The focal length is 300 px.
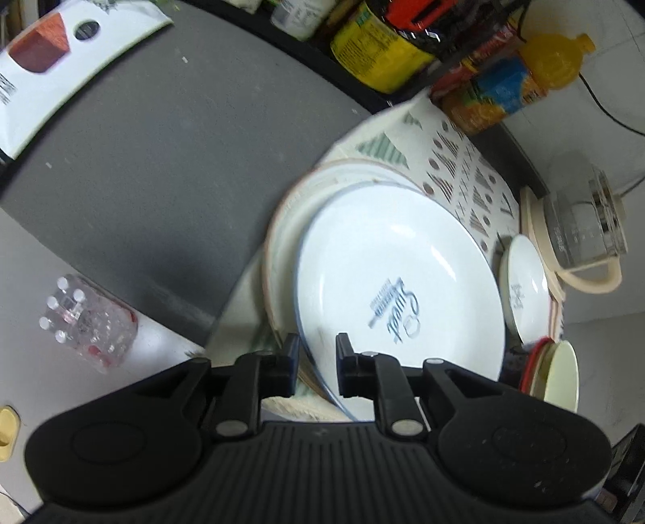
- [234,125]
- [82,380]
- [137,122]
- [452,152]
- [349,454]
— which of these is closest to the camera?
[349,454]

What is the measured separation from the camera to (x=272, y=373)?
100 mm

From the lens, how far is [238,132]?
0.746 ft

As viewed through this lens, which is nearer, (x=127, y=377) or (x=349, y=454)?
(x=349, y=454)

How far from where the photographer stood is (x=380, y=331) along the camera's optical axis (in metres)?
0.210

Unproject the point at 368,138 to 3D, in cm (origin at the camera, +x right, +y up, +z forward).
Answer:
(4.6, 12.4, 26.7)

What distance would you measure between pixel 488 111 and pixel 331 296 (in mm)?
375

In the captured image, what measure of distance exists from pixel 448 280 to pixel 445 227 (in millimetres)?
47

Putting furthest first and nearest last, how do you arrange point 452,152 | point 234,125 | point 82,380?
point 452,152, point 234,125, point 82,380

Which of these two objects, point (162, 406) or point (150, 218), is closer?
point (162, 406)

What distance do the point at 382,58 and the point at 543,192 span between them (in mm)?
473

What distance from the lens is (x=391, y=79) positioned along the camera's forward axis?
10.55 inches

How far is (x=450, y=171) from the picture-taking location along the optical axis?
35.4 cm

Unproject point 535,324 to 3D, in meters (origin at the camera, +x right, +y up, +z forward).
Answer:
(0.344, -0.090, 0.383)

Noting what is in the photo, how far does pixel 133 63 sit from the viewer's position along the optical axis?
0.187 m

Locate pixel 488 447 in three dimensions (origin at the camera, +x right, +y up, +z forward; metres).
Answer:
(0.035, -0.038, 0.047)

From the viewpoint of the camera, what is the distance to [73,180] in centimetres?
15.6

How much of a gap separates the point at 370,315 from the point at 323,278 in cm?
4.6

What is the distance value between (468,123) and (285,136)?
30.7 centimetres

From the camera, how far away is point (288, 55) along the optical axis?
273mm

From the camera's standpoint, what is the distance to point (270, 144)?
0.788 feet

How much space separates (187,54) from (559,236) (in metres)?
0.575

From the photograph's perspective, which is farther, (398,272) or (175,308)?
(398,272)
